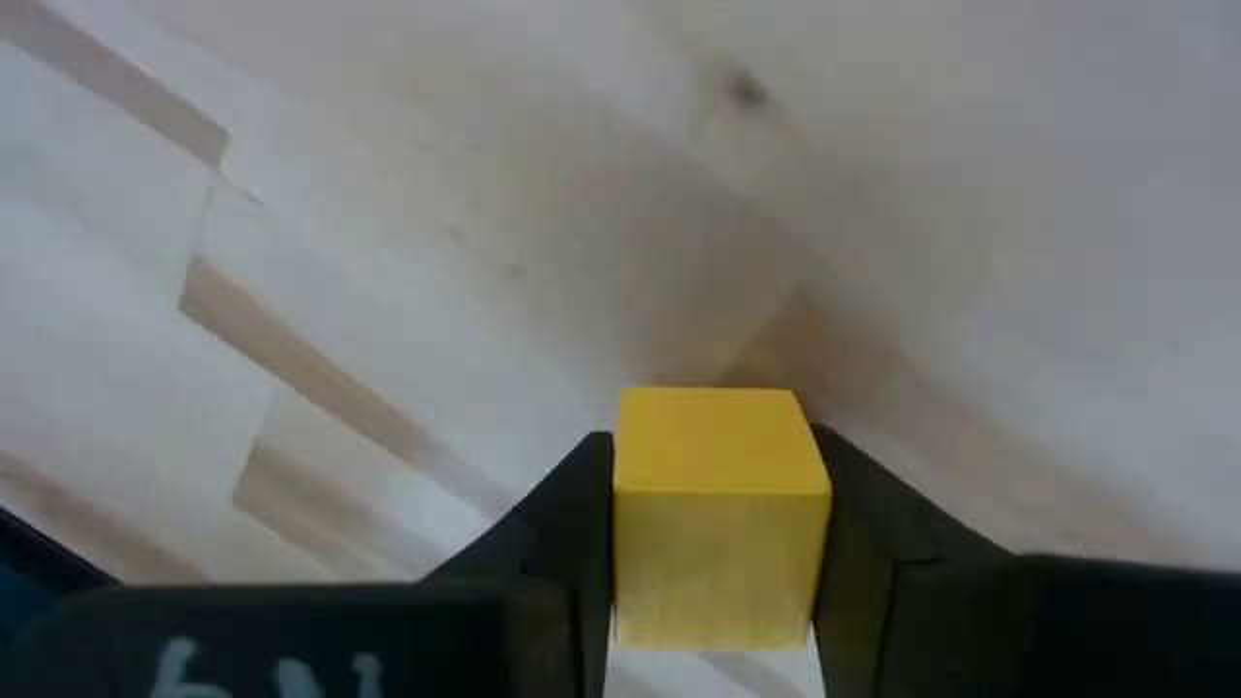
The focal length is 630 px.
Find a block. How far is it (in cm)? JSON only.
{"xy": [722, 505], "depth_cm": 8.5}
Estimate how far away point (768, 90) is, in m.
0.092
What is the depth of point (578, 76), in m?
0.096
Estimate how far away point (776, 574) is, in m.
0.088
